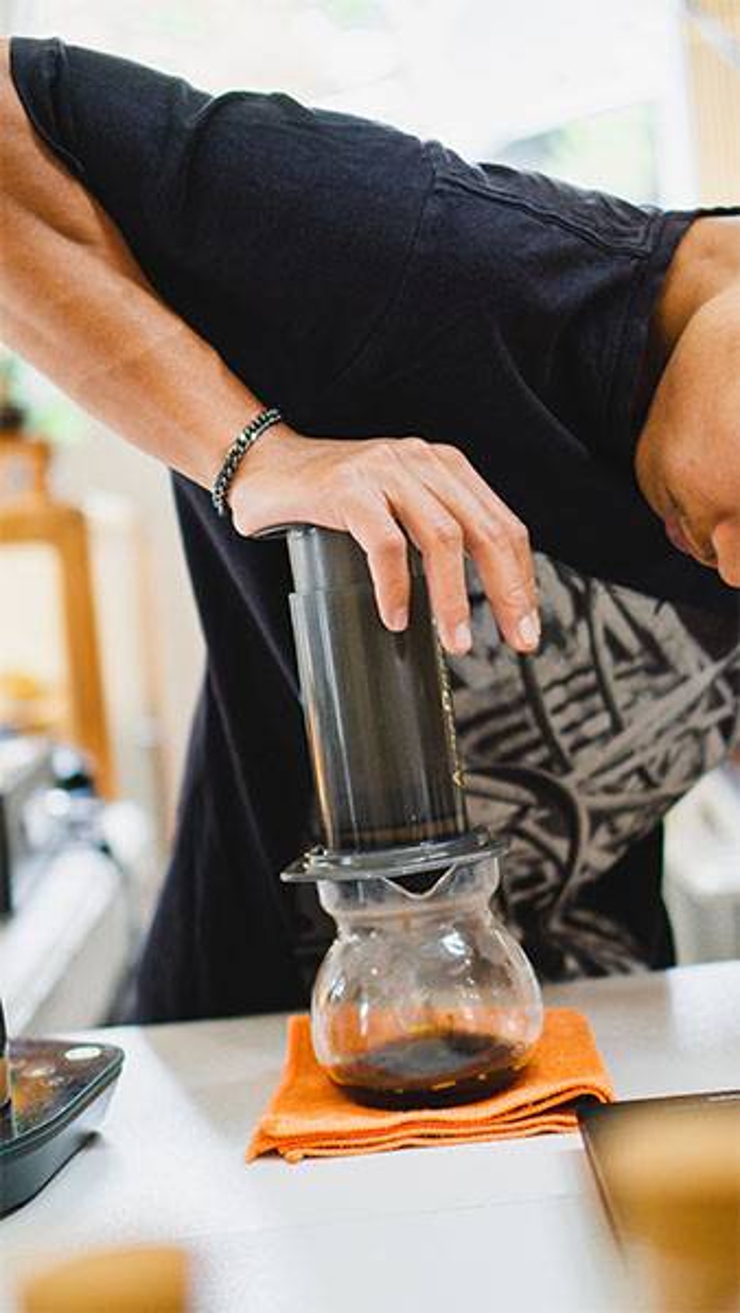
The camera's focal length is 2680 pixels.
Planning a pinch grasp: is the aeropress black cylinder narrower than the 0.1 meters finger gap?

yes

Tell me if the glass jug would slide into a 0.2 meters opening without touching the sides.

yes

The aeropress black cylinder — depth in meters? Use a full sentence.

The depth of the aeropress black cylinder is 1.2 meters.

